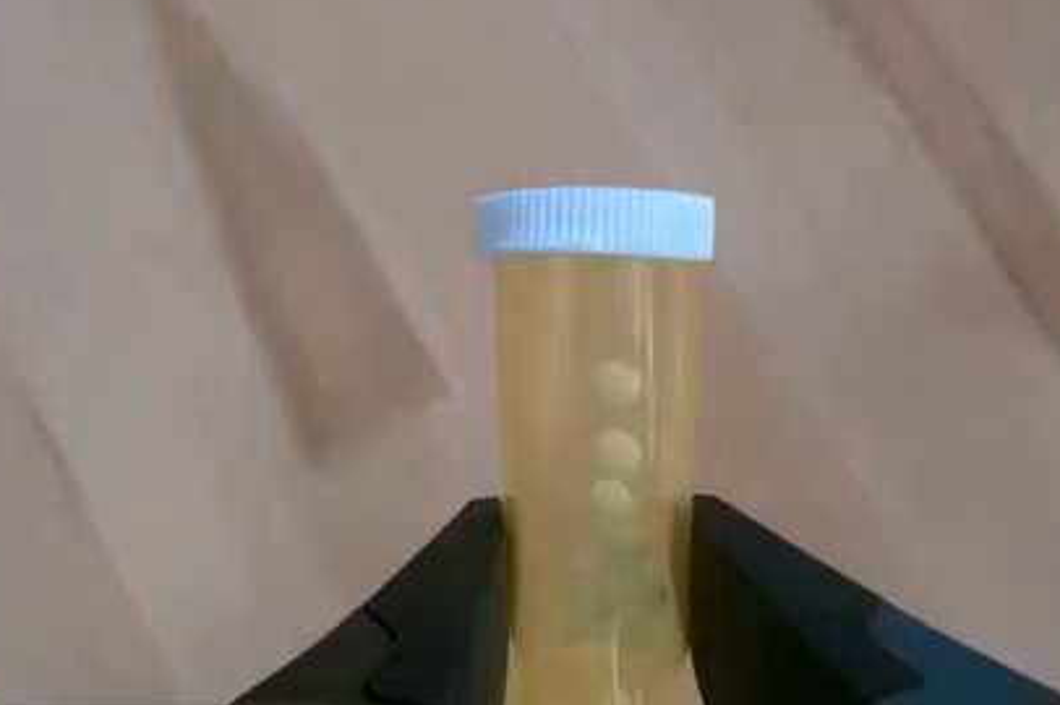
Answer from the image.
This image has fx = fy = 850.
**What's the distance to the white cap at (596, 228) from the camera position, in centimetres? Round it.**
about 9 cm

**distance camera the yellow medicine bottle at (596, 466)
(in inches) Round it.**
about 4 in

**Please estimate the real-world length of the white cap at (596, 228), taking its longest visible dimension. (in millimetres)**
about 26 mm

